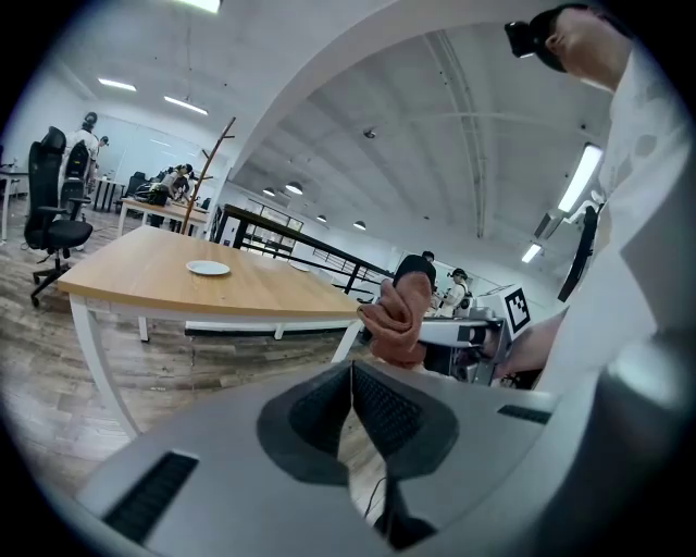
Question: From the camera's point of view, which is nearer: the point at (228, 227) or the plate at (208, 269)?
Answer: plate at (208, 269)

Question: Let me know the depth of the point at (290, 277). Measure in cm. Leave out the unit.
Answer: 87.3

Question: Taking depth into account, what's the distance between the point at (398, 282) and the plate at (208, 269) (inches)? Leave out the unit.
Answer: 25.0

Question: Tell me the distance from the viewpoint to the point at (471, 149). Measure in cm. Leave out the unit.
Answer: 174.8

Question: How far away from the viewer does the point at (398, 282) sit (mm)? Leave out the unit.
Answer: 175

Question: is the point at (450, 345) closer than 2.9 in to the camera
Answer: No

